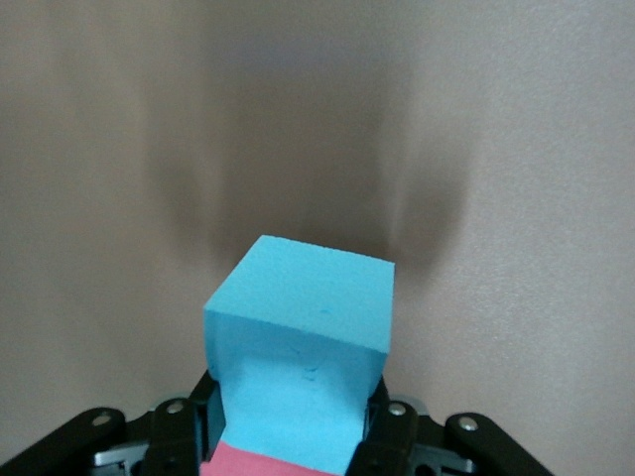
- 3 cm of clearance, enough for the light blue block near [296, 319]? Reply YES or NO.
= NO.
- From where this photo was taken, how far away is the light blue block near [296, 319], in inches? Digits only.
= 4.6
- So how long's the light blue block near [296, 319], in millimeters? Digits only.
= 80
